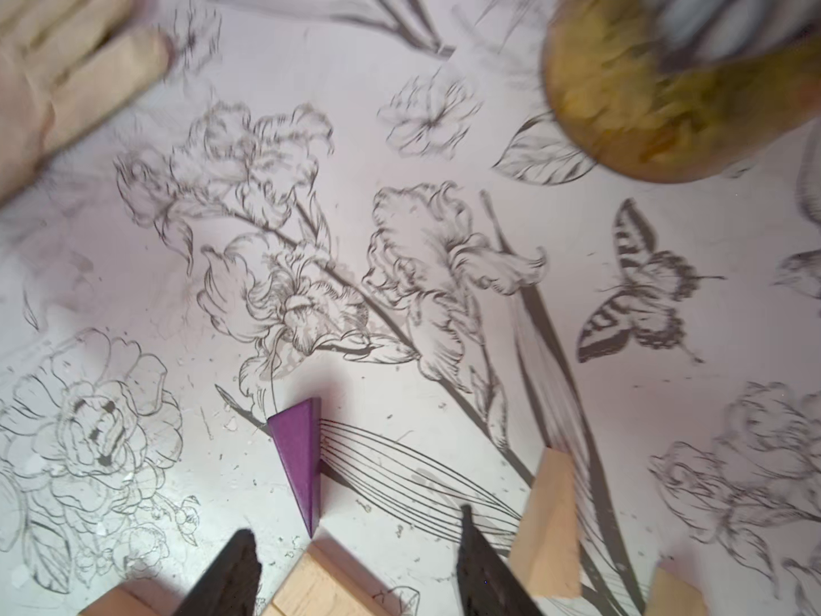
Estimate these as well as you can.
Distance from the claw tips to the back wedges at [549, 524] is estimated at 129 mm.
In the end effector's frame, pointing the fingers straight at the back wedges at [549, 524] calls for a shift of 90 mm right and 68 mm down.
